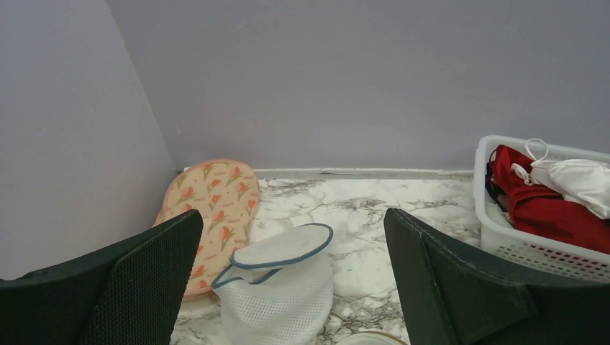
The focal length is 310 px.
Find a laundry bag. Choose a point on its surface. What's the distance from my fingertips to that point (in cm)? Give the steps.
Where the fingertips would meet: at (292, 215), depth ~ 14.9 cm
Laundry bag: at (272, 287), depth ~ 43.0 cm
Ahead = object depth - fingertip depth = 43.0 - 14.9 = 28.1 cm
Right of the fingertips ~ -4.2 cm
Down from the fingertips ~ 13.4 cm
Total distance = sqrt(ahead**2 + right**2 + down**2) = sqrt(28.1**2 + (-4.2)**2 + 13.4**2) = 31.4 cm
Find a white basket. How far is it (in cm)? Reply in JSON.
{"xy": [549, 255], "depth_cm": 44.5}
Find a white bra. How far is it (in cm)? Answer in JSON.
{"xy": [577, 177], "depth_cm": 46.4}
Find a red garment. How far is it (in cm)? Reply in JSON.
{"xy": [549, 217], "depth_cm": 44.5}
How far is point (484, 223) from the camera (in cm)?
44.8
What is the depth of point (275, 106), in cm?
63.0
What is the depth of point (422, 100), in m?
0.603
